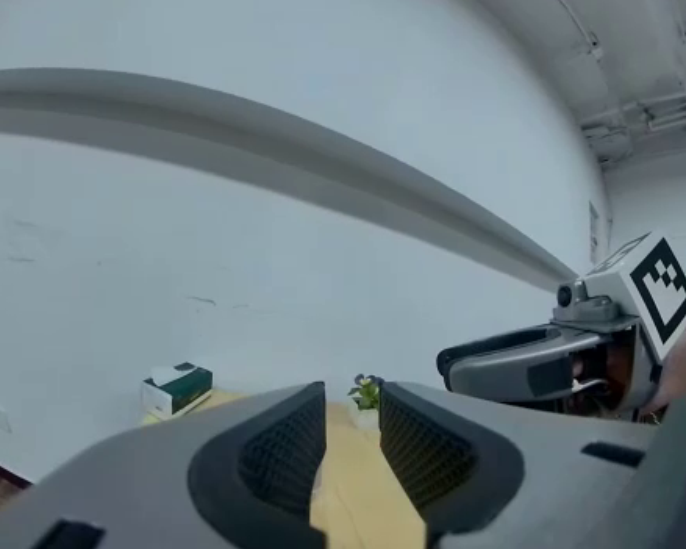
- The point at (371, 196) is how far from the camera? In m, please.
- ~0.764 meters
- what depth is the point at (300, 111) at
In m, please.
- ~0.500 meters
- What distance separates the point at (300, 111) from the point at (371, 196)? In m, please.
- ~0.354 meters
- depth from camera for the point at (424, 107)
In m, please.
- ~0.644 meters
